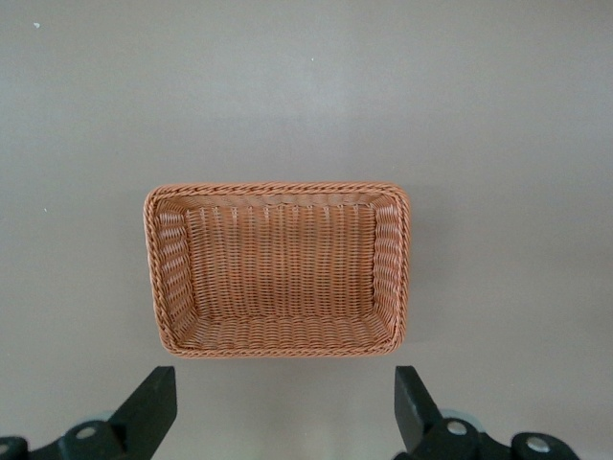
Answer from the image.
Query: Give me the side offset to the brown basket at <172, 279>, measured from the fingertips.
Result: Left by 7.1 inches.
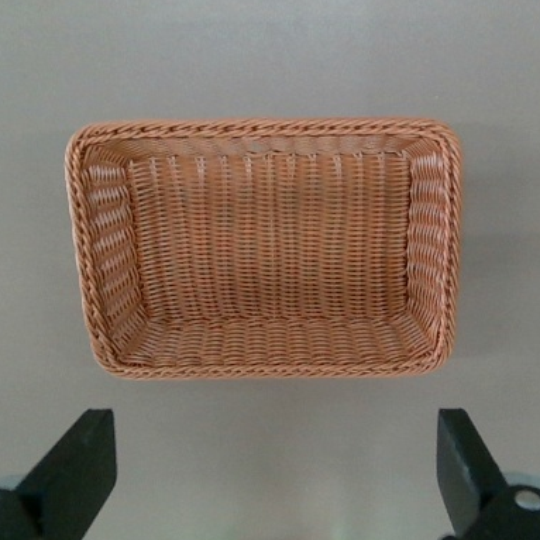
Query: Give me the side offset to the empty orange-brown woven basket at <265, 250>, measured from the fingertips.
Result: Left by 1.4 inches.
